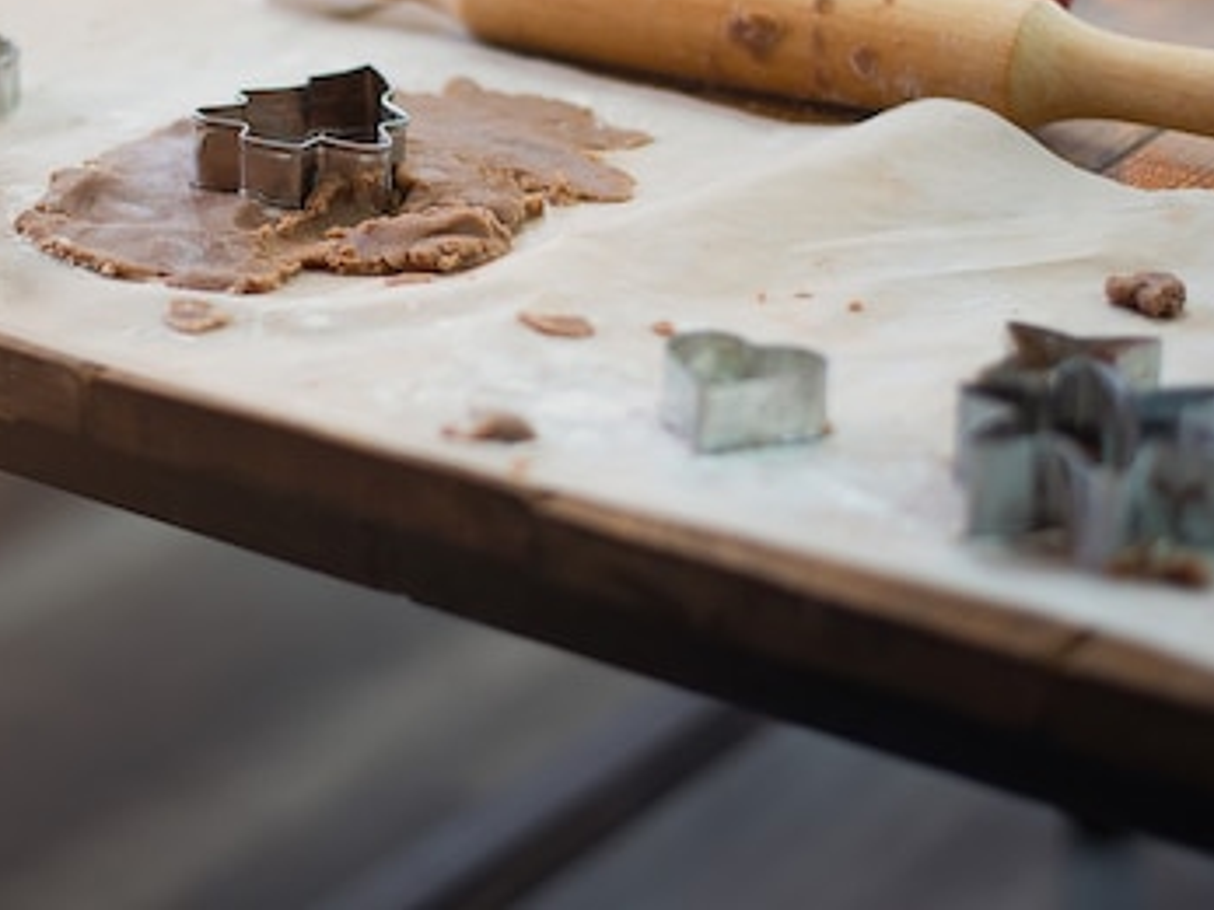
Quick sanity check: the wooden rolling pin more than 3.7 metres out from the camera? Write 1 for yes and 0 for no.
0
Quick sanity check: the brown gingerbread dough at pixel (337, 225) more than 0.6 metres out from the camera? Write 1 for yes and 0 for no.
1
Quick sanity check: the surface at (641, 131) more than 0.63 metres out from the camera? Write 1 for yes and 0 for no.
1
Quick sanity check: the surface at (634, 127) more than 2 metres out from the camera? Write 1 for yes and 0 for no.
0
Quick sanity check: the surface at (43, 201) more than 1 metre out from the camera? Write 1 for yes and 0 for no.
1
